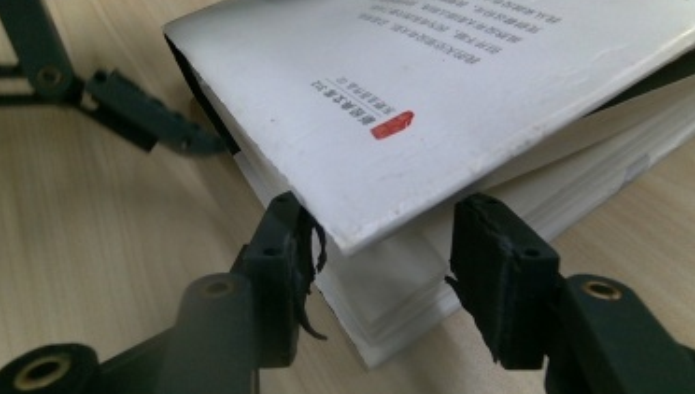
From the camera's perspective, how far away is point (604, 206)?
0.478 ft

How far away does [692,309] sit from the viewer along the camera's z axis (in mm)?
127

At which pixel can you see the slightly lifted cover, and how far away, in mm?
(475, 94), 77 mm

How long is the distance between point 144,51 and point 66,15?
71 mm

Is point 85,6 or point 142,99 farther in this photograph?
point 85,6

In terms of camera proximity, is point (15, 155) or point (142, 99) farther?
point (15, 155)

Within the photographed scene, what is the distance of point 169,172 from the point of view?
6.68 inches

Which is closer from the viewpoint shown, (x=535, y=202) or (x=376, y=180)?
(x=376, y=180)

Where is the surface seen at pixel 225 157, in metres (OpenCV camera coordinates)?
(-0.052, -0.017, 0.172)

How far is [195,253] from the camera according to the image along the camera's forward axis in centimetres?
14.8

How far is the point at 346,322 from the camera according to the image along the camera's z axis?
131 mm

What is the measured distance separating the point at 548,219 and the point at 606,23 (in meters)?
0.070

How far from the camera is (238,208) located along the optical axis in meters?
0.158

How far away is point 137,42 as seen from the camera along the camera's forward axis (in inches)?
8.77

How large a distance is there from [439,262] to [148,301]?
9.9 centimetres

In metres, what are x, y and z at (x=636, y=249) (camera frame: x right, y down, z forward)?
(0.099, 0.018, 0.139)

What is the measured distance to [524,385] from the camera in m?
0.118

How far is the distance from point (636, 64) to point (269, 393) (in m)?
0.122
